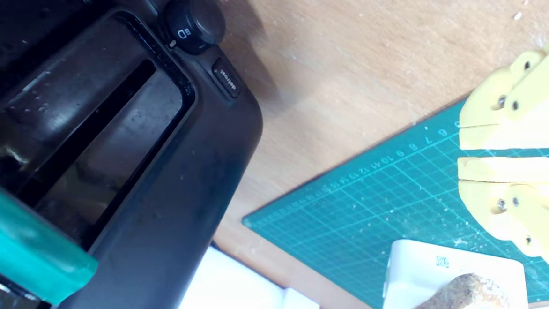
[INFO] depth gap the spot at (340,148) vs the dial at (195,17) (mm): 132
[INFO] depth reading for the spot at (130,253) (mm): 169
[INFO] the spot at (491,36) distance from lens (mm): 226
